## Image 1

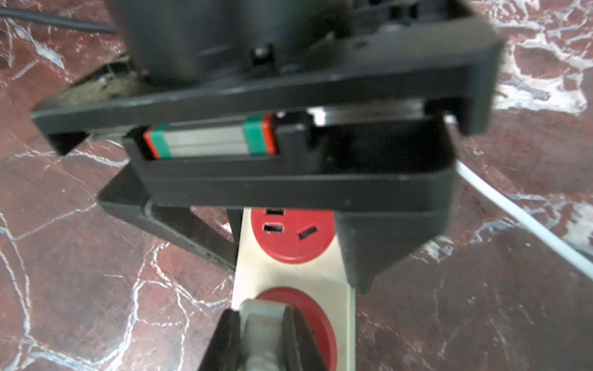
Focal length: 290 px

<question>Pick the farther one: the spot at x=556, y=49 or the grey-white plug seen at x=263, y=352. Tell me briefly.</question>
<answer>the spot at x=556, y=49</answer>
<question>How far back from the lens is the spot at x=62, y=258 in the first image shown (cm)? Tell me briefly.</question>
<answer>Somewhere near 15.2 centimeters.</answer>
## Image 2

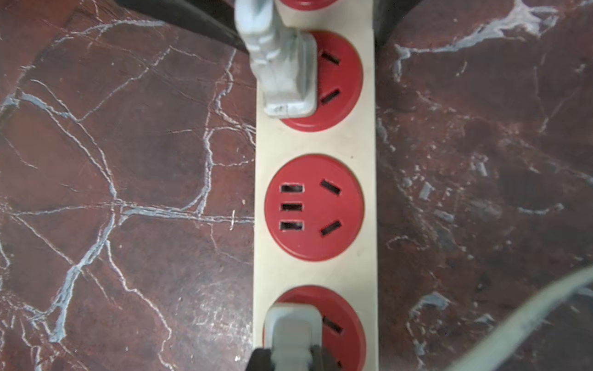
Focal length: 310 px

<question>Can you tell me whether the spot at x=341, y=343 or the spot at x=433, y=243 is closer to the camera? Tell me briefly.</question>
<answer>I'd say the spot at x=341, y=343.</answer>
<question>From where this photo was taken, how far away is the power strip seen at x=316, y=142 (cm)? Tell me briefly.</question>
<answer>The power strip seen at x=316, y=142 sits about 11.5 centimeters away.</answer>
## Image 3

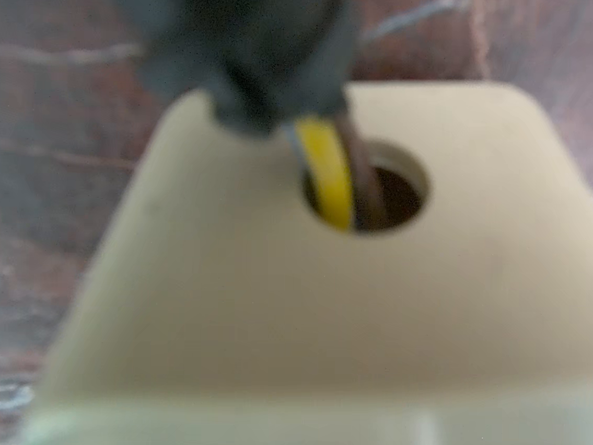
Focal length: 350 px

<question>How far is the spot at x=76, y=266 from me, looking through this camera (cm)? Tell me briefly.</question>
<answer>Somewhere near 5.7 centimeters.</answer>
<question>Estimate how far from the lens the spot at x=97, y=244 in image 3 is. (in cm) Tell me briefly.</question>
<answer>5.4 centimeters from the camera.</answer>
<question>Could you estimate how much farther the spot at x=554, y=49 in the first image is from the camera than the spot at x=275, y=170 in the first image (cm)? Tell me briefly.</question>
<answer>The gap is 12.2 centimeters.</answer>
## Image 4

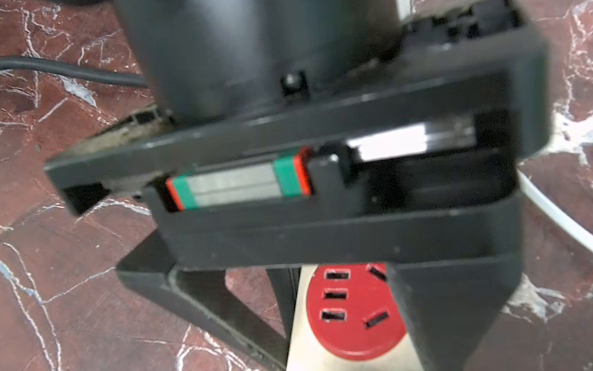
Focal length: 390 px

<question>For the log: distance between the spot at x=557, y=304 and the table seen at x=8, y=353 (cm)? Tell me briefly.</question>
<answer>Estimated: 25.2 centimeters.</answer>
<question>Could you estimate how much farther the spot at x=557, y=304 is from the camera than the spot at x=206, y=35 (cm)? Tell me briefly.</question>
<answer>Close to 7.8 centimeters.</answer>
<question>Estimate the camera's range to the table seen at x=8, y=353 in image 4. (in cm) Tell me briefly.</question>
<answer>Estimated at 19.3 centimeters.</answer>
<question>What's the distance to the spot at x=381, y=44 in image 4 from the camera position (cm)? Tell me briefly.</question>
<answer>I'd estimate 7.2 centimeters.</answer>
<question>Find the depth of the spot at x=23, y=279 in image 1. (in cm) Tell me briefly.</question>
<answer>Close to 14.9 centimeters.</answer>
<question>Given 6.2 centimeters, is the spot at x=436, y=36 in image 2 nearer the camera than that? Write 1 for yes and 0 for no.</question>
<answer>0</answer>
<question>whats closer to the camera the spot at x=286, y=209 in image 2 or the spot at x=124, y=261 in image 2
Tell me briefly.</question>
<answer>The spot at x=286, y=209 in image 2 is the nearer one.</answer>
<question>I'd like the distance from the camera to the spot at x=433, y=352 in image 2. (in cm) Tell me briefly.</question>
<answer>Maybe 13.0 centimeters.</answer>
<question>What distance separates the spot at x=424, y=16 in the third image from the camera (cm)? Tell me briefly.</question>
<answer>Close to 3.2 centimeters.</answer>
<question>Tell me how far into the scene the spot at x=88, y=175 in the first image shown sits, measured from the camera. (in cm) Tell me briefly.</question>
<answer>16.3 centimeters from the camera.</answer>
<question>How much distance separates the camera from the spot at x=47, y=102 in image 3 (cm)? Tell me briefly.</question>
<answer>3.8 centimeters.</answer>
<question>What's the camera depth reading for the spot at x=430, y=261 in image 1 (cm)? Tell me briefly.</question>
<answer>Estimated at 15.6 centimeters.</answer>
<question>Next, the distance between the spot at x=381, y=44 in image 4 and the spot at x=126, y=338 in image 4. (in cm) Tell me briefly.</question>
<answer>That's roughly 17.2 centimeters.</answer>
